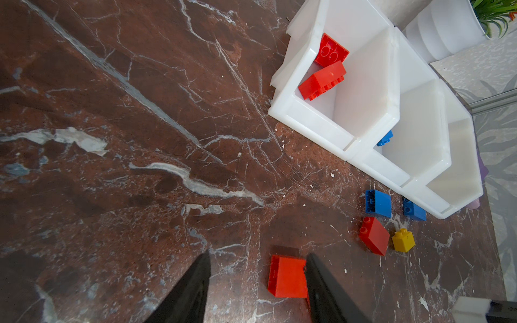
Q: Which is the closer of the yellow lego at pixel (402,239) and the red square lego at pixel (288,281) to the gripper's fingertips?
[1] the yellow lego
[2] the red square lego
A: [2]
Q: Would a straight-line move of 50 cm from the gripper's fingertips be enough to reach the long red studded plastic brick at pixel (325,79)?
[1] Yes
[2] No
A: [1]
